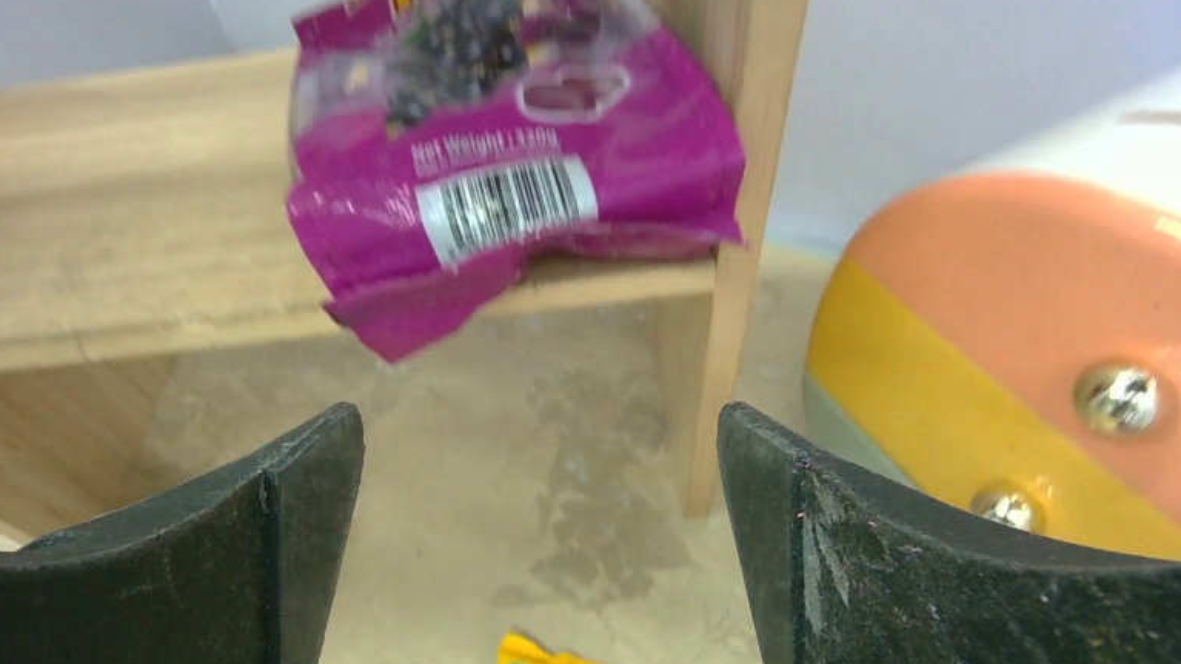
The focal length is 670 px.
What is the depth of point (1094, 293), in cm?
19.1
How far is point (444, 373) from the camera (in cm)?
48.2
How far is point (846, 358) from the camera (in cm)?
30.2
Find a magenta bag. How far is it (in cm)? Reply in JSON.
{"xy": [513, 125], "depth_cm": 18.6}
